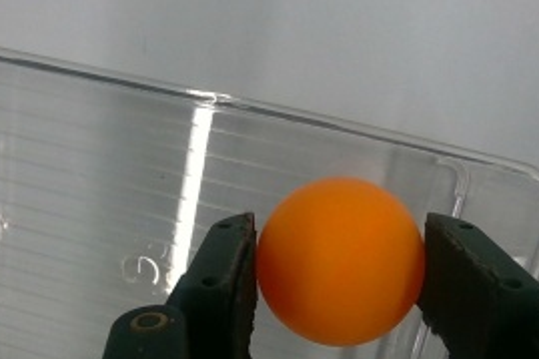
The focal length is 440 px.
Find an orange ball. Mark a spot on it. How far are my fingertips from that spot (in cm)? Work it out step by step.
Where the fingertips would meet: at (339, 249), depth ≈ 11.4 cm
Orange ball: at (339, 255), depth ≈ 8.4 cm
Ahead = object depth − fingertip depth = 8.4 − 11.4 = -3.0 cm
Right of the fingertips ≈ -0.2 cm
Down from the fingertips ≈ -0.1 cm
Straight-line distance = √(ahead² + right² + down²) = √((-3.0)² + (-0.2)² + (-0.1)²) = 3.0 cm
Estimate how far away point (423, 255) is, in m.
0.093
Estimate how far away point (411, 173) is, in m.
0.175
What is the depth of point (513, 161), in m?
0.168
